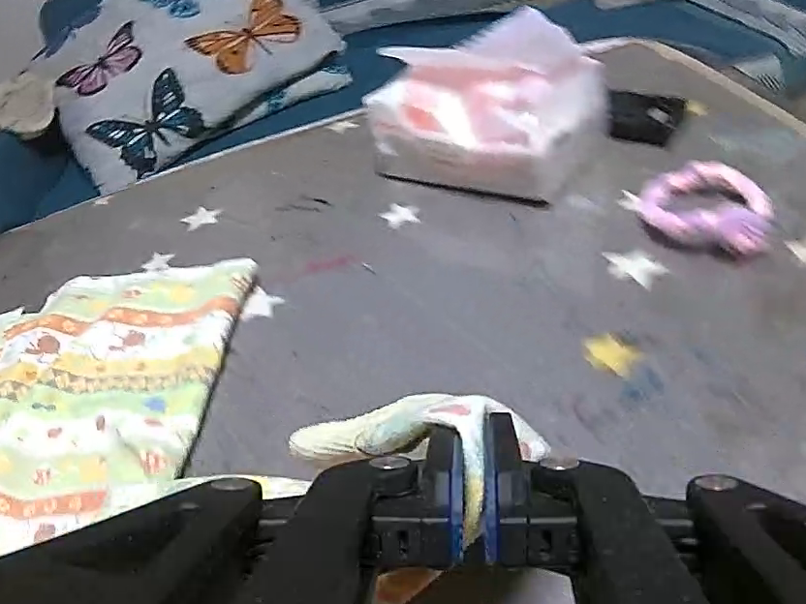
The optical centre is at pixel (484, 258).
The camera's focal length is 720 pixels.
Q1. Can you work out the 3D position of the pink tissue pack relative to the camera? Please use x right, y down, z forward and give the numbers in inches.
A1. [0.4, -2.9, 15.2]

